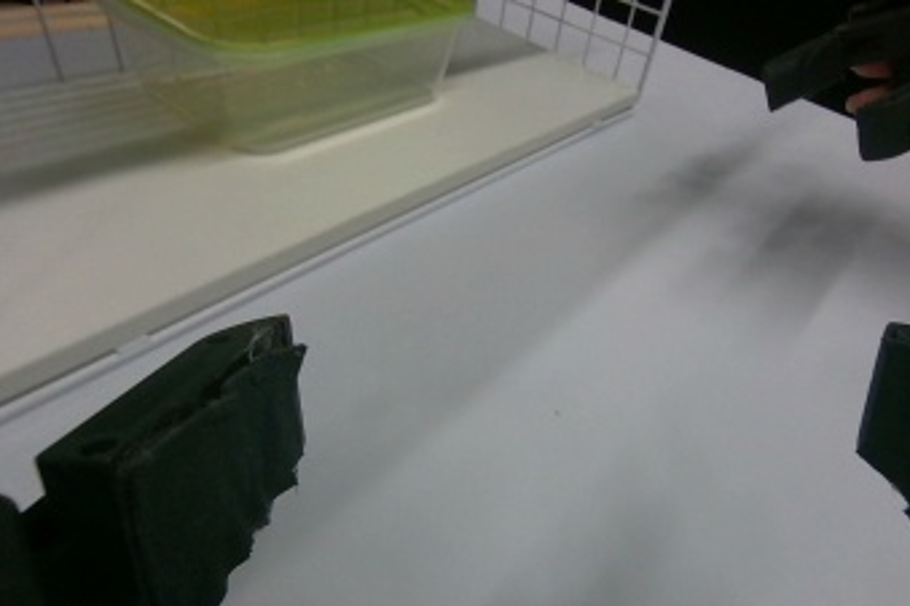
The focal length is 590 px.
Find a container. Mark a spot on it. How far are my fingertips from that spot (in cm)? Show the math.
Where the fingertips would meet: pixel (575, 360), depth ≈ 11.4 cm
Container: pixel (277, 73), depth ≈ 22.8 cm
Forward = object depth - fingertip depth = 22.8 - 11.4 = 11.4 cm
Right of the fingertips ≈ -10.7 cm
Down from the fingertips ≈ -10.5 cm
Straight-line distance = √(forward² + right² + down²) = √(11.4² + (-10.7)² + (-10.5)²) = 18.8 cm
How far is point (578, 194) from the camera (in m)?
0.31
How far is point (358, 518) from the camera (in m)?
0.16
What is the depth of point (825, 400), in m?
0.23
